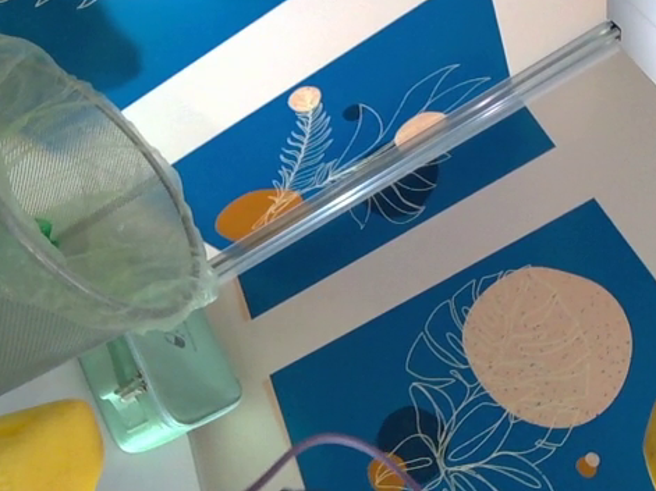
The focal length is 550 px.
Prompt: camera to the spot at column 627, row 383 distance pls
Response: 73.3 cm

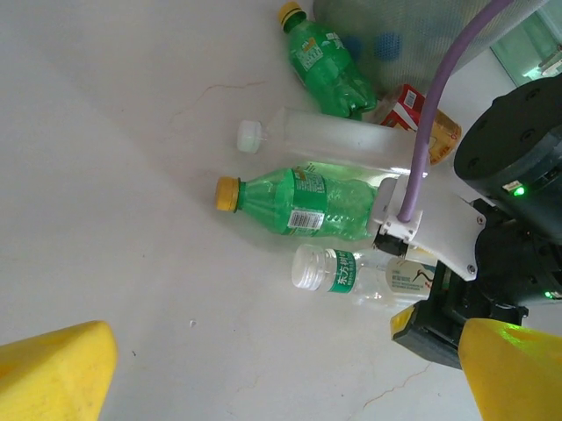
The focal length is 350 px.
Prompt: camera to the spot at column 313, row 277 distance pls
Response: 30.3 cm

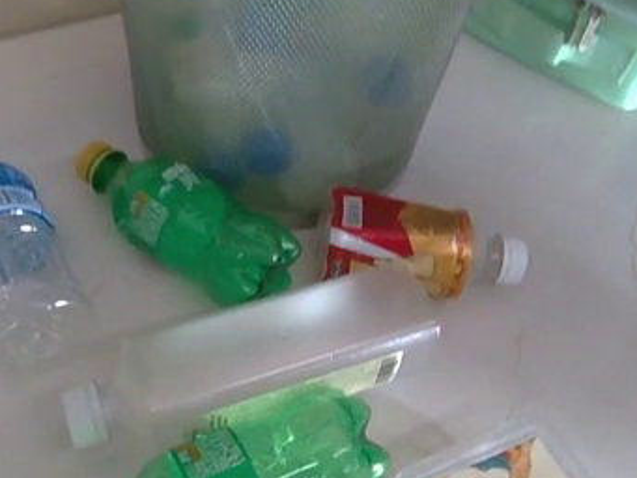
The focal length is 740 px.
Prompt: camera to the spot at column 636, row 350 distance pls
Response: 48.2 cm

